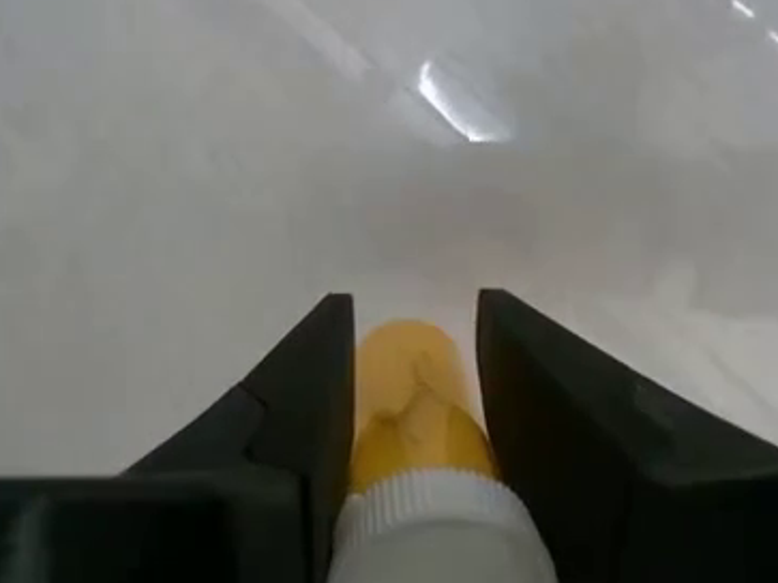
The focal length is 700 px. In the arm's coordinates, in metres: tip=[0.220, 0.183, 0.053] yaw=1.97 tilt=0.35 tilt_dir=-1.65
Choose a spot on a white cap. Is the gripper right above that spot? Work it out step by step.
White cap: pixel (429, 532)
Going straight down, the gripper lands at: (428, 332)
Error right in the picture ≈ 0.011 m
Error up in the picture ≈ -0.002 m
Picture right, in the arm's axes = (cos(yaw), sin(yaw)) = (cos(1.97), sin(1.97)) = (-0.389, 0.921)
Picture up, in the arm's axes = (-sin(yaw), cos(yaw)) = (-0.921, -0.389)
Move = error right × picture right + error up × picture up = 0.011 × (-0.389, 0.921) + (-0.002) × (-0.921, -0.389) = (-0.002, 0.011) m
Target = tip + move = (0.220, 0.183) + (-0.002, 0.011) = (0.218, 0.194) m
Length of the move = √((-0.002)² + 0.011²) = 0.011 m
Lined up (within 0.02 m)? 0.011 < 0.02, so yes
